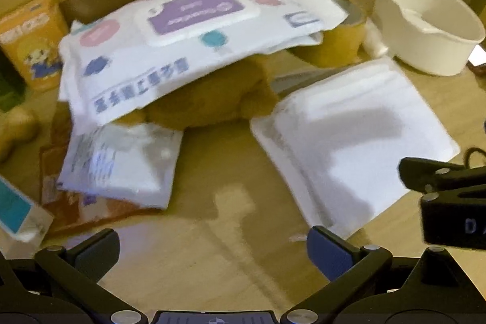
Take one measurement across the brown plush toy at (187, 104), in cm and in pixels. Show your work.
True span ≈ 14.5 cm
Opposite edges: (118, 123), (271, 82)
Apparent span = √((271 - 118)² + (123 - 82)²) = 158 px
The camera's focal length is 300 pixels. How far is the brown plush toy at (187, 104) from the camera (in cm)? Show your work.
Distance from the camera = focal length × true span / apparent span = 300 × 14.5 / 158 = 27.5 cm
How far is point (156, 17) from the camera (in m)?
0.248
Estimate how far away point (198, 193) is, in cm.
25.8
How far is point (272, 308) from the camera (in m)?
0.205
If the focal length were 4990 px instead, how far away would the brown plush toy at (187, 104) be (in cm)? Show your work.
Distance from the camera = focal length × true span / apparent span = 4990 × 14.5 / 158 = 457.9 cm
